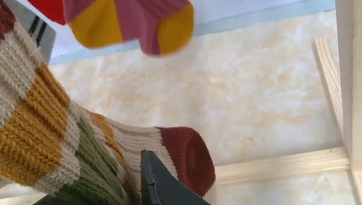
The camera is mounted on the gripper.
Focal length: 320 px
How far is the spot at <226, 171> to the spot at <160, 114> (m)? The 3D distance between the spot at <226, 171> and the spot at <160, 114> comes to 0.122 m.
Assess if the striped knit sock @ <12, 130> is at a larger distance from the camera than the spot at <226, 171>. No.
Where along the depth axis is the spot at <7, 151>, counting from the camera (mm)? The spot at <7, 151> has a depth from the camera of 67 mm.
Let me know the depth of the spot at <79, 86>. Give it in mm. The spot at <79, 86> appears at a camera distance of 540 mm.
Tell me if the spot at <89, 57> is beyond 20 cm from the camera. Yes.
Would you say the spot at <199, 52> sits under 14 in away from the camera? No.
